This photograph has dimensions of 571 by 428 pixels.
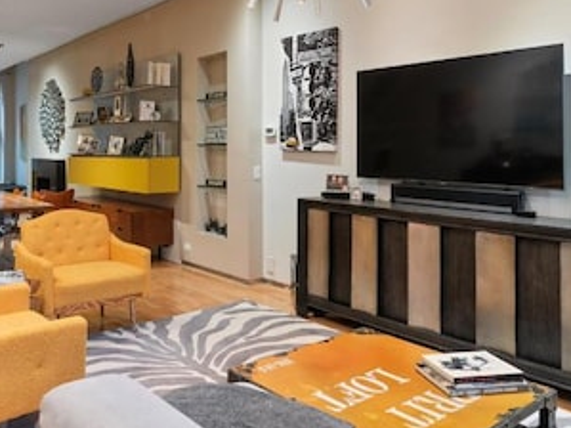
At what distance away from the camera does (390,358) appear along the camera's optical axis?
2.69 m

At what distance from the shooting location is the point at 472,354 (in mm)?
2653

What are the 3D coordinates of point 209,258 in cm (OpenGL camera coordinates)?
(-82, -45, -597)

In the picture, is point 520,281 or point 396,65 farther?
point 396,65

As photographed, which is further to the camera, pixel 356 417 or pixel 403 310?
pixel 403 310

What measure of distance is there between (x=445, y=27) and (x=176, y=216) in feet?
12.1

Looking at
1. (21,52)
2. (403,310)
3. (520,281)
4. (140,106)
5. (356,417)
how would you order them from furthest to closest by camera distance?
1. (21,52)
2. (140,106)
3. (403,310)
4. (520,281)
5. (356,417)

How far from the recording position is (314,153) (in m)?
4.94

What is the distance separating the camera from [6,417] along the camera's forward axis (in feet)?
7.66

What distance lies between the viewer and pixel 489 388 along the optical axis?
2.41m

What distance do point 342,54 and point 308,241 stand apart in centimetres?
152

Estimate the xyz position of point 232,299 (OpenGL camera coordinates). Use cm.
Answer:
(-48, -71, -500)

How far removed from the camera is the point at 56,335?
243 centimetres

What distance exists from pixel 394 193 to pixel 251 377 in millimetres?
2172

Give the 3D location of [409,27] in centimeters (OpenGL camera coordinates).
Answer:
(87, 135, -412)

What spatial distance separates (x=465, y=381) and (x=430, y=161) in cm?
190

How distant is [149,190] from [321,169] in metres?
2.27

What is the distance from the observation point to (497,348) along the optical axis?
137 inches

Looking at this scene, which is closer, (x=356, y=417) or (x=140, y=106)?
(x=356, y=417)

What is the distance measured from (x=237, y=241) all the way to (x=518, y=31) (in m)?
3.06

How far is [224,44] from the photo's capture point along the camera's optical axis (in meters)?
5.51

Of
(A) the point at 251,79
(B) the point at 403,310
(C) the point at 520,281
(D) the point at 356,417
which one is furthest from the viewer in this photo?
(A) the point at 251,79

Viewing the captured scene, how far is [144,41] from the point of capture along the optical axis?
265 inches
